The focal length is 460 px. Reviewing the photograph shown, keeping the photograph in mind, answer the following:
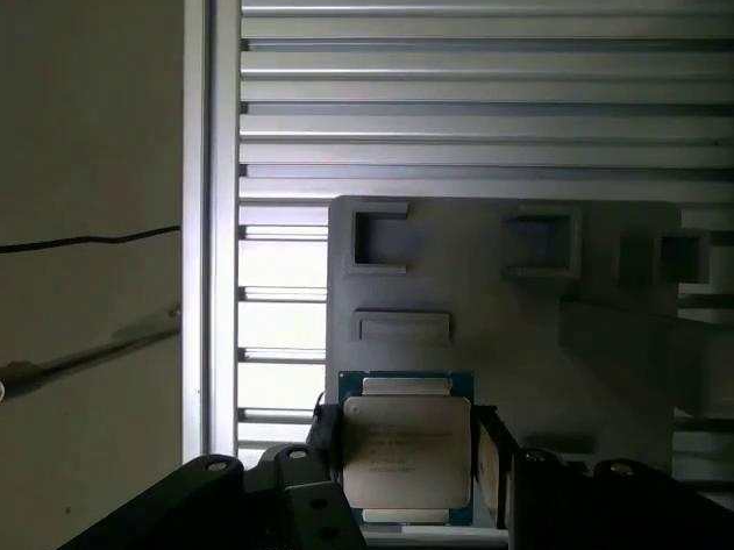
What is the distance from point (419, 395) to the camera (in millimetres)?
152

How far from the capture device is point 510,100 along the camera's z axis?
0.287 m

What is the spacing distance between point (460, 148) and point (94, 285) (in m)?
1.119

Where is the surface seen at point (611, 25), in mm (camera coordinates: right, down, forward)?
(151, -155, 282)

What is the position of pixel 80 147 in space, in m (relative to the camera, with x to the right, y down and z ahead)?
(-0.702, -0.314, 1.125)

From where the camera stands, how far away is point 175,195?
1117 millimetres

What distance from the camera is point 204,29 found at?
293 mm

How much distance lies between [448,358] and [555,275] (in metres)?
0.083

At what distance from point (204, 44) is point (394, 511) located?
0.289 m

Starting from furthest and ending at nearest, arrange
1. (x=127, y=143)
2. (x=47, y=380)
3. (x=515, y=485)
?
(x=127, y=143)
(x=47, y=380)
(x=515, y=485)

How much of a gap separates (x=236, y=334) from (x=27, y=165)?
45.90 inches

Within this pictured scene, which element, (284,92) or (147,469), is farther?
(147,469)

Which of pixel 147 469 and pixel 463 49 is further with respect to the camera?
pixel 147 469

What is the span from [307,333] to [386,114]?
5.80 inches

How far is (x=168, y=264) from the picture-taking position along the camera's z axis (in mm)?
1120

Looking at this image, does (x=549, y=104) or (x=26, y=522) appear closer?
(x=549, y=104)

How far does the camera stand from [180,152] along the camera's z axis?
1.116 metres

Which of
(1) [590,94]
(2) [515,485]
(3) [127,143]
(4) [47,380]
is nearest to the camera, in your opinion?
(2) [515,485]

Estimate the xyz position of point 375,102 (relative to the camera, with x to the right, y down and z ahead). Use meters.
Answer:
(0.005, -0.108, 0.291)

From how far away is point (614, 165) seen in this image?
0.285m

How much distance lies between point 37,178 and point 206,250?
111.4cm

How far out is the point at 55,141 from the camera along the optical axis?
3.700ft

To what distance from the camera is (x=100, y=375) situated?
113.6 centimetres
